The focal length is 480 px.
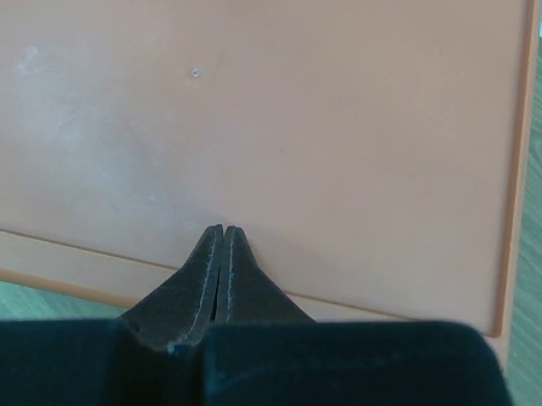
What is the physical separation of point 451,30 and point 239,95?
77mm

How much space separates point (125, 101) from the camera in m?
0.156

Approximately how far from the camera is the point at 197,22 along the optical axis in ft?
0.525

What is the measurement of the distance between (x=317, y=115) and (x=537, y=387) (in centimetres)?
24.8

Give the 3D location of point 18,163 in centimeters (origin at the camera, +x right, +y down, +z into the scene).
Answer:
(-8.4, -1.3, 15.2)

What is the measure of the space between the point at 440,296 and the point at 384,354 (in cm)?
12.8

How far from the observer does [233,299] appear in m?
0.090

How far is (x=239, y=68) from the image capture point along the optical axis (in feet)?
0.523

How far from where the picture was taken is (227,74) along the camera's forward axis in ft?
0.521

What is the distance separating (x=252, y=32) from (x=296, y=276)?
0.274 feet

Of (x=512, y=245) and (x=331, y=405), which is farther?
(x=512, y=245)

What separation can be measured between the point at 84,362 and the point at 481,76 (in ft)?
0.538

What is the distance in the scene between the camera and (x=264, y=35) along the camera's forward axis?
0.161 meters

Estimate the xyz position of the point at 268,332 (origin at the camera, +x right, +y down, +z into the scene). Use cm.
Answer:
(0.0, 0.9, 3.4)

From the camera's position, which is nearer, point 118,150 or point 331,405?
point 331,405

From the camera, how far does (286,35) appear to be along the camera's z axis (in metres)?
0.161

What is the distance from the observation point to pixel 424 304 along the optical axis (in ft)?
0.495

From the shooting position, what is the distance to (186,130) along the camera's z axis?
156 millimetres

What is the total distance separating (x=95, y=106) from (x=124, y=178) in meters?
0.027

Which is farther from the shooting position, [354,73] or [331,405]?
[354,73]

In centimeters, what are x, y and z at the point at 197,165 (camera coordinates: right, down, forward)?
(-2.4, -1.2, 15.4)
